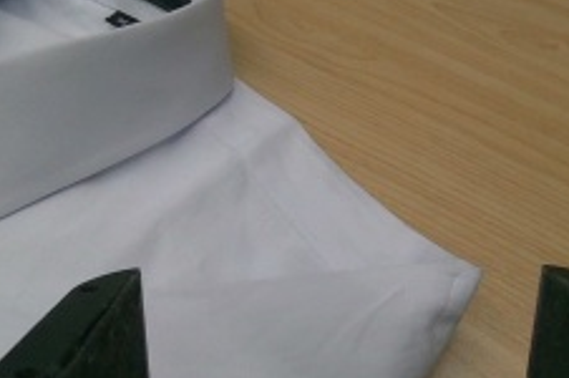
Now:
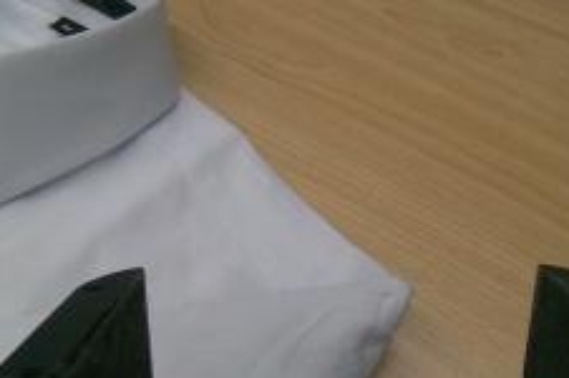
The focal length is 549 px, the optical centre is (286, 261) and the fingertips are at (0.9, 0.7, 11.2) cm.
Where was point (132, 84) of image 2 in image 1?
[189, 73]
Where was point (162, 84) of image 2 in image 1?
[218, 74]
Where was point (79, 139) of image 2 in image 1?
[139, 126]
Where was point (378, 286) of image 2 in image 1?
[447, 266]
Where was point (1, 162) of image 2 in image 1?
[65, 147]
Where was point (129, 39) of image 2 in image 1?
[185, 29]
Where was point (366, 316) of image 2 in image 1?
[436, 296]
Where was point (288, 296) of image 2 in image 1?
[353, 277]
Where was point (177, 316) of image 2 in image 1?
[238, 297]
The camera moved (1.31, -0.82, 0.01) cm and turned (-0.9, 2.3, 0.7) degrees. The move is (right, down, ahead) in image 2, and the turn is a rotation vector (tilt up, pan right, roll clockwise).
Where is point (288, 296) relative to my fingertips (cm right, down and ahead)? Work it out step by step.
Same point in image 1: (353, 277)
Lens distortion: small
Without the rotation = (353, 277) rotated by (0.9, -2.3, -0.7) degrees = (331, 268)
Parallax in x = 331 - 288 = 43 px
Pixels from centre = 331 - 286 = 45 px
Depth = (focal length · move right - pixels from centre · move ahead) / parallax = (549 · 1.31 - 45 · 0.01) / 43 = (719.19 - 0.45) / 43 = 718.74 / 43 = 16.7 cm
Right of the camera = (x - centre x) · depth / focal length = (288 - 286) · 16.7 / 549 = 0.1 cm
Down from the camera = (y - centre y) · depth / focal length = (296 - 261) · 16.7 / 549 = 1.1 cm
From the fingertips = (right, down, depth) - fingertips = (0.1, 1.1, 16.7) - (0.9, 0.7, 11.2) = (-0.8, 0.4, 5.5) cm
Between the fingers? no
